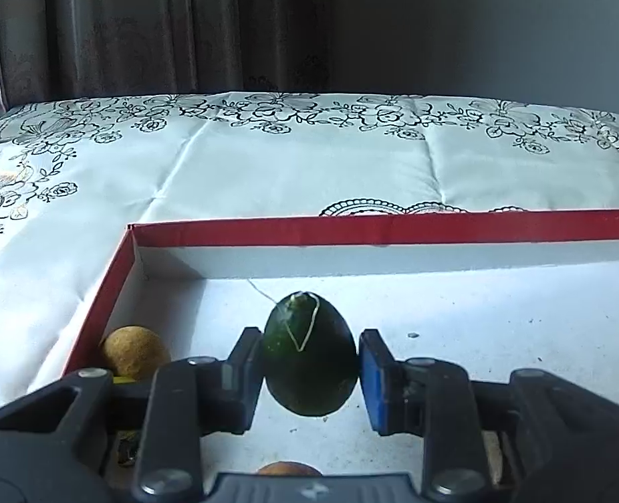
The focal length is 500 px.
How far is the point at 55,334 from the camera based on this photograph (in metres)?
0.23

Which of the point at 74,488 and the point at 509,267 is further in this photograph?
the point at 509,267

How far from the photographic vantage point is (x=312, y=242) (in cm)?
25.5

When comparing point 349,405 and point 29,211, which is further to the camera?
point 29,211

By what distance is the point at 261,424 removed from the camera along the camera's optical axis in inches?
7.49

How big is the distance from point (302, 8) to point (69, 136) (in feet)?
2.79

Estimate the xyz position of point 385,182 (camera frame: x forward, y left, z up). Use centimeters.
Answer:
(35.6, -5.5, 5.0)

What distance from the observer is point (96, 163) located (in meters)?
0.39

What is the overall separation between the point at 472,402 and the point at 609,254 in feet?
0.78

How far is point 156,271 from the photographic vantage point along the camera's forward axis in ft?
0.84

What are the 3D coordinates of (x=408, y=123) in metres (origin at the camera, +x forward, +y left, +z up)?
(0.447, -0.092, 0.119)

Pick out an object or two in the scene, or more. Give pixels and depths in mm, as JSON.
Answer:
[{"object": "dark green egg-shaped fruit", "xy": [308, 362], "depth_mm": 134}, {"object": "red tray", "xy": [395, 223], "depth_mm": 254}]

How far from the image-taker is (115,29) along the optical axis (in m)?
0.63

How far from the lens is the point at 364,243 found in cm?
25.7

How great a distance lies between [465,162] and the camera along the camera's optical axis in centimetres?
37.9

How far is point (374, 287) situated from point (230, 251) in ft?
0.25

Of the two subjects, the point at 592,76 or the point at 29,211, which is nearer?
the point at 29,211

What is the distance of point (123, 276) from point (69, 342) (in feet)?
0.15
